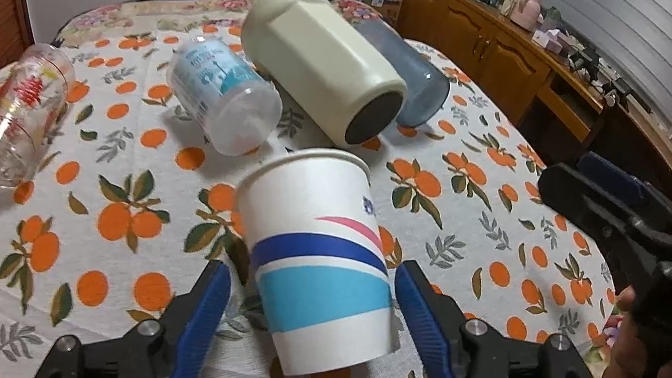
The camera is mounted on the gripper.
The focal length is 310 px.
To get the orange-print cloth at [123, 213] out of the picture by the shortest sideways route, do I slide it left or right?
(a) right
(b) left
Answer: b
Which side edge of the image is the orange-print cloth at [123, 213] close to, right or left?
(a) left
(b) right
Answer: a
